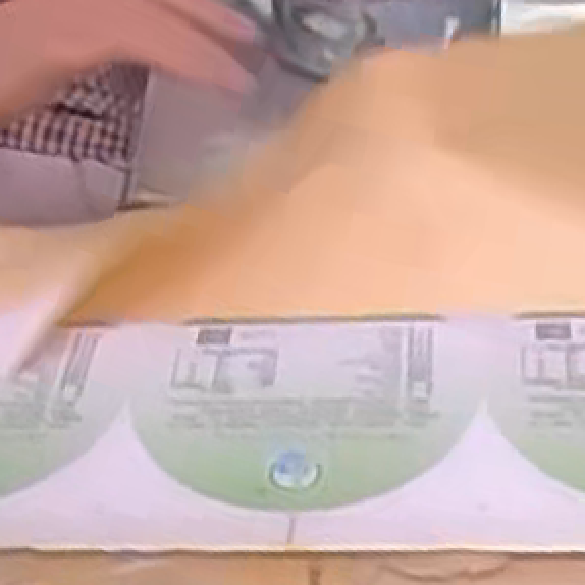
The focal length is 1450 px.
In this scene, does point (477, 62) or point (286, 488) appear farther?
point (477, 62)

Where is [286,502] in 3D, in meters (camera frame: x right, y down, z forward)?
(-0.003, 0.087, 0.601)

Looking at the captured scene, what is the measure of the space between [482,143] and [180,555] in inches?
10.75

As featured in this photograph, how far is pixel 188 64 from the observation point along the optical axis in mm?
685

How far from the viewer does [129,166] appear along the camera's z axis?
106.9cm

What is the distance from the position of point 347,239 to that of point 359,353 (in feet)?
0.53

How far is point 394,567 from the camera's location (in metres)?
0.58

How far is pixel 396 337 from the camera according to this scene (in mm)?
671

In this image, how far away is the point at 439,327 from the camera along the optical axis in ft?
2.23

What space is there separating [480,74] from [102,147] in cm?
42.8

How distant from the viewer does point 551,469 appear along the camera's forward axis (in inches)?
23.71

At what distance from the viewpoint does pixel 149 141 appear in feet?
3.54

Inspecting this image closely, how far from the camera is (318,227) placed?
2.671 ft

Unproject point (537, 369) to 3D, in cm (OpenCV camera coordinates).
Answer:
(11.0, 3.5, 64.8)

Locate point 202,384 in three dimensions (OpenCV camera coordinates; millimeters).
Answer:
(-40, 41, 655)

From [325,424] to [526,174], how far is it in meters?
0.19

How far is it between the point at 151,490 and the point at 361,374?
109mm

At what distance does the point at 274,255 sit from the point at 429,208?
0.11 m

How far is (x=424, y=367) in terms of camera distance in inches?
25.82

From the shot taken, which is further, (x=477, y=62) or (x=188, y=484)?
(x=477, y=62)
